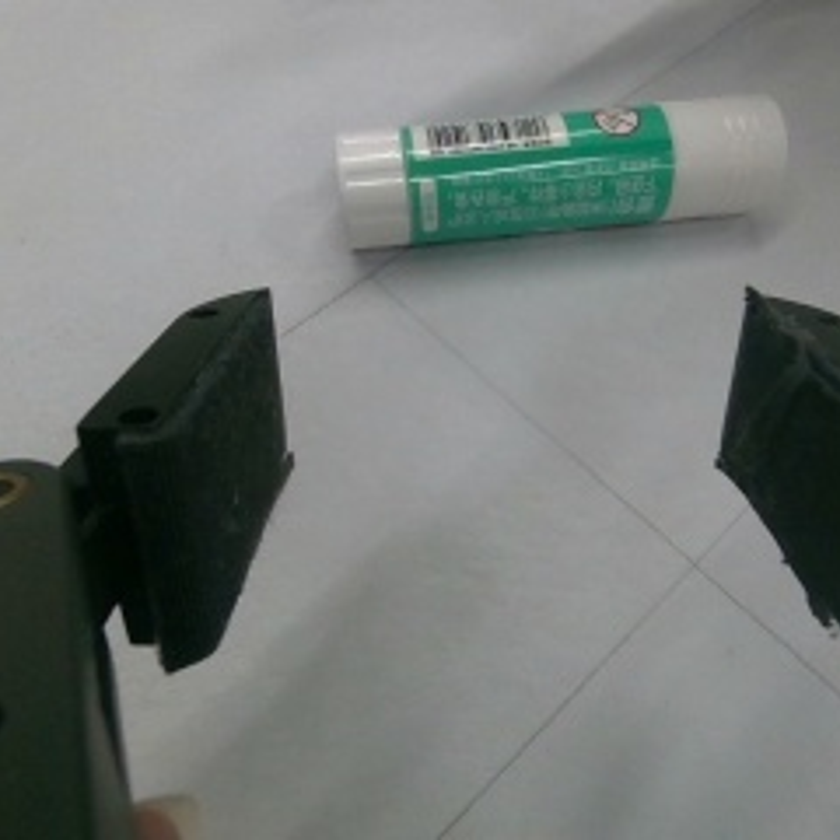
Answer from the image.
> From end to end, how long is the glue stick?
roughly 0.095m
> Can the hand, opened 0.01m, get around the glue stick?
no
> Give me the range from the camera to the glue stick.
roughly 0.158m
